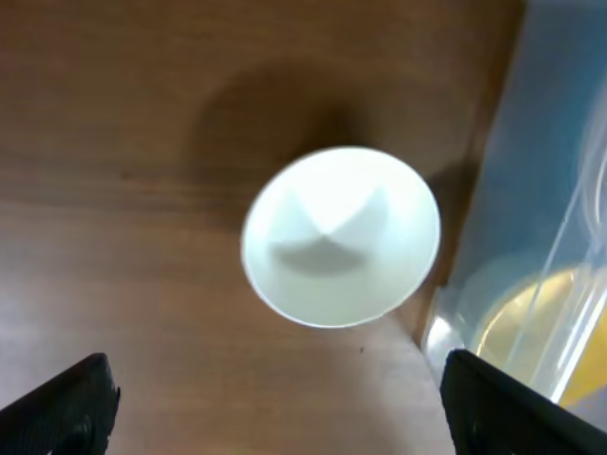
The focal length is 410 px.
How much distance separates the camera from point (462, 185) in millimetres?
299

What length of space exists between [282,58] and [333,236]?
0.125 meters

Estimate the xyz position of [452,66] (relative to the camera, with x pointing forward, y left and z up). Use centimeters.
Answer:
(26.4, -9.4, 10.2)

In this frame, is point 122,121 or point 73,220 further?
point 73,220

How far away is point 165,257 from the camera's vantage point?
0.290m

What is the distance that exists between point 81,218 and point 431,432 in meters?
0.366

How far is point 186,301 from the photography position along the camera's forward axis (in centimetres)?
30.7

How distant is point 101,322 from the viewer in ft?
0.998

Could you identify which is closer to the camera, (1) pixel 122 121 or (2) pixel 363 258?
(1) pixel 122 121

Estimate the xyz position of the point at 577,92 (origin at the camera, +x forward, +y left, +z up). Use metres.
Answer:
(0.281, -0.182, 0.090)

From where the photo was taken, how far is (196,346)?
1.063ft

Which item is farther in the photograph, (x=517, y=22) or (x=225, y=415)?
(x=225, y=415)

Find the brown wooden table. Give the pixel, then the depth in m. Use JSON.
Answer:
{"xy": [30, 190], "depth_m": 0.259}

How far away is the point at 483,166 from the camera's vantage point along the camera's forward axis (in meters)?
0.295

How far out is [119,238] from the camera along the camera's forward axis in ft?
0.918

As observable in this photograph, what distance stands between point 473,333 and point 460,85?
6.98 inches

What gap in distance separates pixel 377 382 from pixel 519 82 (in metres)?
0.260

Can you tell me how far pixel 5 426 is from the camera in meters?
0.059
